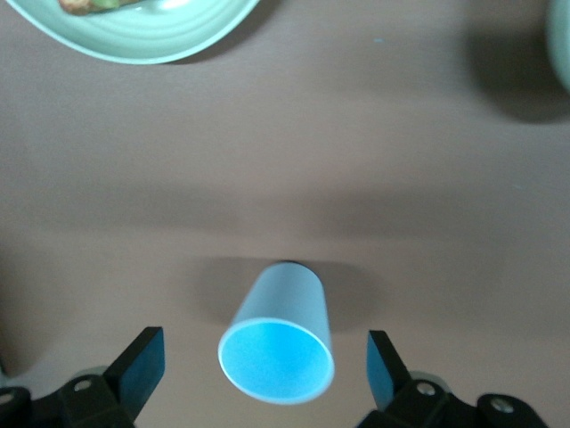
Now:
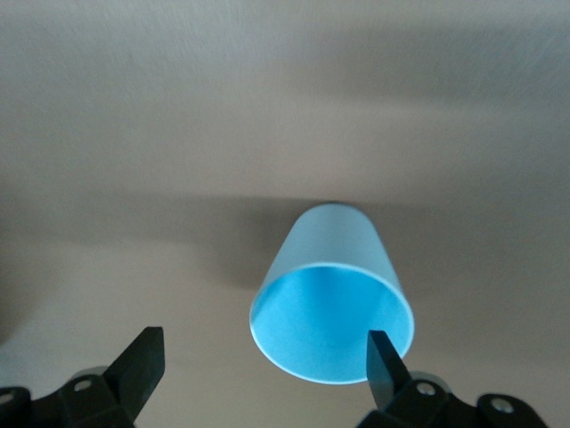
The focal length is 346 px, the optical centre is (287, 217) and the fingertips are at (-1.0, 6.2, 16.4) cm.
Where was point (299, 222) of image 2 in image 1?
[260, 277]
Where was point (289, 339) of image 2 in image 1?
[251, 370]
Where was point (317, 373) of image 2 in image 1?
[271, 394]
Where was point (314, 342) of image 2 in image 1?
[270, 371]
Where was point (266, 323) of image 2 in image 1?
[232, 356]
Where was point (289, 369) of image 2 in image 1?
[248, 391]
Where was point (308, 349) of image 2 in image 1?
[265, 378]
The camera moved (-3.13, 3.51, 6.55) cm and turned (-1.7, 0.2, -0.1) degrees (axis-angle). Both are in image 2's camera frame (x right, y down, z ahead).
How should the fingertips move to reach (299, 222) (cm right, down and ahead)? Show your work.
In image 1: (260, 277)
Lens distortion: small
With the camera's turn undone = (260, 277) rotated by (1.7, -0.2, 0.1) degrees = (259, 266)
Shift in y = 266 − 222 = 44 px
Pixels from centre = 266 − 217 = 49 px
Depth = (focal length × move down − pixels from centre × move ahead) ÷ shift = (346 × 3.51 − 49 × 6.55) ÷ 44 = (1214.46 − 320.95) ÷ 44 = 893.51 ÷ 44 = 20.3 cm
Right of the camera = (x − centre x) × depth ÷ focal length = (299 − 287) × 20.3 ÷ 346 = 0.7 cm
Down from the camera = (y − centre y) × depth ÷ focal length = (222 − 217) × 20.3 ÷ 346 = 0.3 cm
Offset = (right, down, depth) − fingertips = (0.7, 0.3, 20.3) − (-1.0, 6.2, 16.4) = (1.7, -5.9, 3.9) cm
Between the fingers? no
